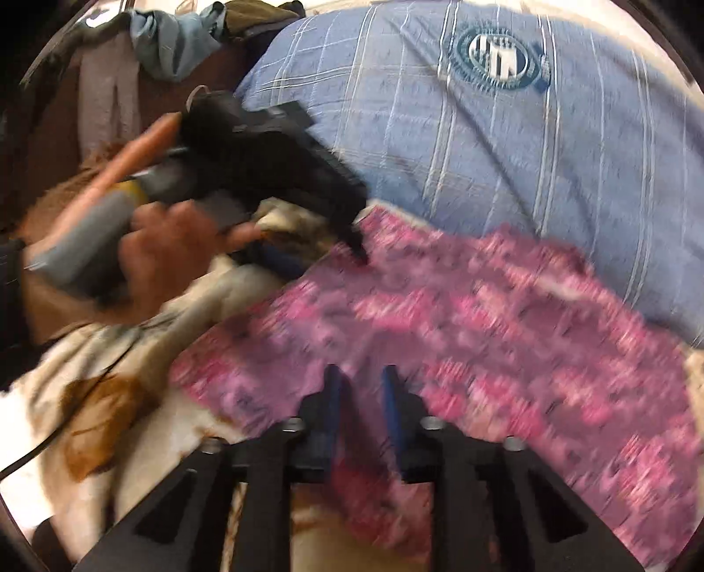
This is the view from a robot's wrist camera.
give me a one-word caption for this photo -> fabrics
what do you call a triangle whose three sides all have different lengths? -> it's called a scalene triangle.
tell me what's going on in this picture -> a hand holds a dark handheld device over a pile of fabrics, with a black two-fingered gripper in the foreground.
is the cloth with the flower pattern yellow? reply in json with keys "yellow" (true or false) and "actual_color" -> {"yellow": false, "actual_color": "purple and pink"}
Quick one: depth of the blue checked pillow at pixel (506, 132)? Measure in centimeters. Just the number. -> 24.5
